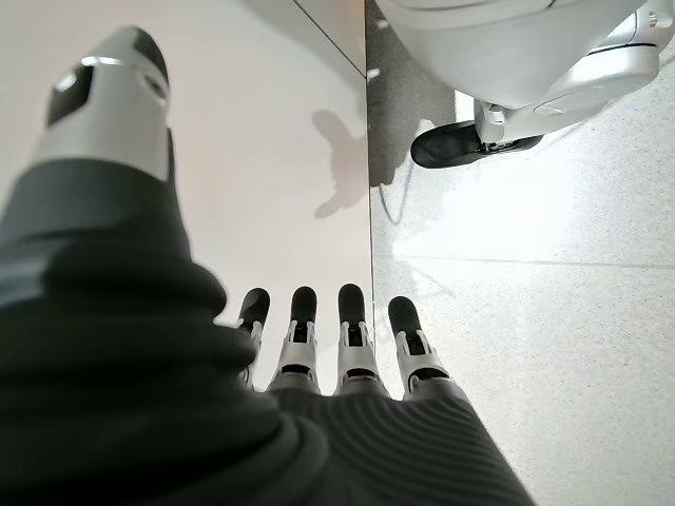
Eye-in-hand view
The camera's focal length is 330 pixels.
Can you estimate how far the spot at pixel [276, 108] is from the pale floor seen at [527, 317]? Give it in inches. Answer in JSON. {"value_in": 20.2}
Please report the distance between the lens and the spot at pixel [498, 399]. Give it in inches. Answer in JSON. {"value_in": 21.8}
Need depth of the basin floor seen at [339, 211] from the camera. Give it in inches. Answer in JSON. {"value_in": null}
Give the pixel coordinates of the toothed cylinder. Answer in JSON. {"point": null}
